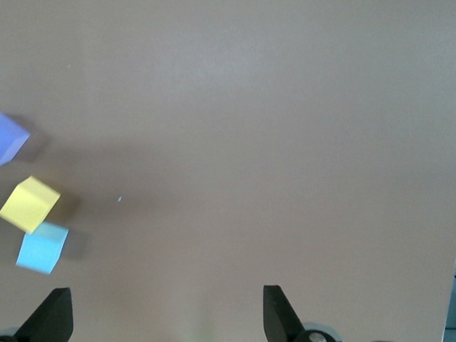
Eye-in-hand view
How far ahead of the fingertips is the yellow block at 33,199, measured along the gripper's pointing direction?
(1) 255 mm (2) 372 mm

(2)

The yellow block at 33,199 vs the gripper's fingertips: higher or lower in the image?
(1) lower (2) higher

(2)

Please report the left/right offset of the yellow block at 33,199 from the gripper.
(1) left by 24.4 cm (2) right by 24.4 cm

(1)

